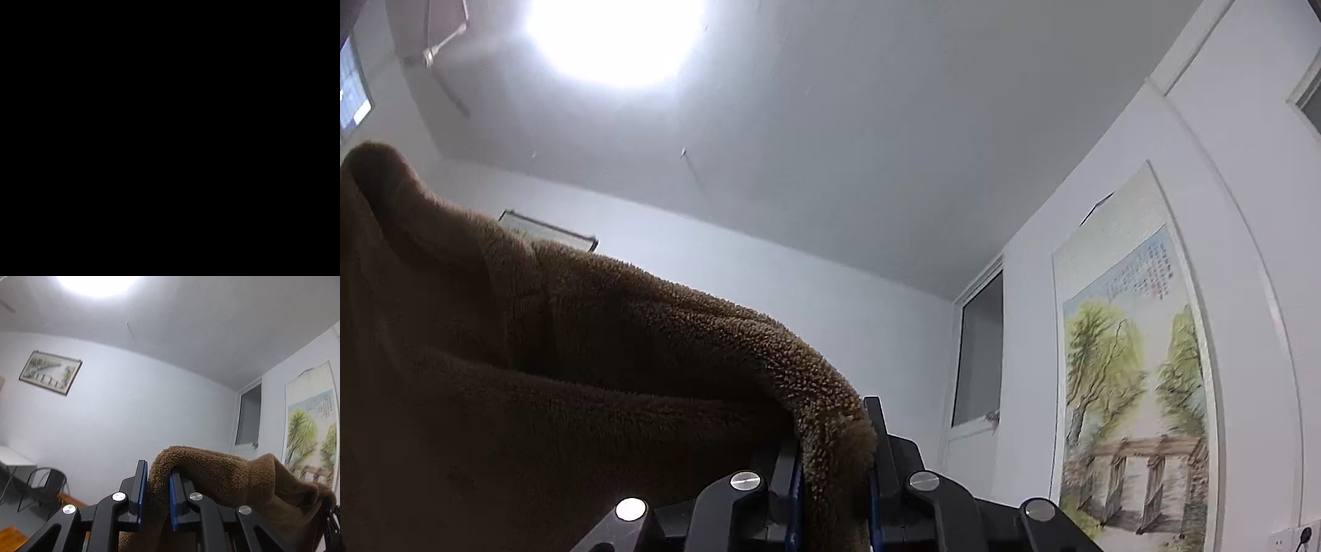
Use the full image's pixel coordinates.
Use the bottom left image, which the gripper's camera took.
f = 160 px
Of the spot at (195, 412) and the spot at (147, 531), the one sitting further away is the spot at (195, 412).
The spot at (144, 385) is at a depth of two hundred fifty-eight centimetres.
Out of the spot at (282, 449) and the spot at (161, 340), closest to the camera is the spot at (282, 449).
